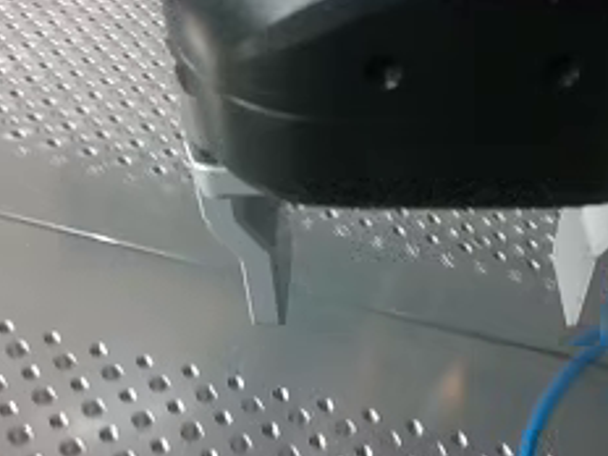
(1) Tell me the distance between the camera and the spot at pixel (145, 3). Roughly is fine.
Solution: 63 centimeters
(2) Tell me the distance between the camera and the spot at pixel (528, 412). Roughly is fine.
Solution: 36 centimeters
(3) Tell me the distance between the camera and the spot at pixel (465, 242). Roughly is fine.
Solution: 46 centimeters
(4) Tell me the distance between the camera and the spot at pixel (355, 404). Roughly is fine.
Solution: 34 centimeters
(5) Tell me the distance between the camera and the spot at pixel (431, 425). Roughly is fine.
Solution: 34 centimeters
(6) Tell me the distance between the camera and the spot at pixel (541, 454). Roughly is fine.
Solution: 34 centimeters
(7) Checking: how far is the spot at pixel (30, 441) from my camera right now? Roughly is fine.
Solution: 31 centimeters
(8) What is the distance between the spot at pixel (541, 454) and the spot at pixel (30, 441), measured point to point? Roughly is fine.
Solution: 21 centimeters
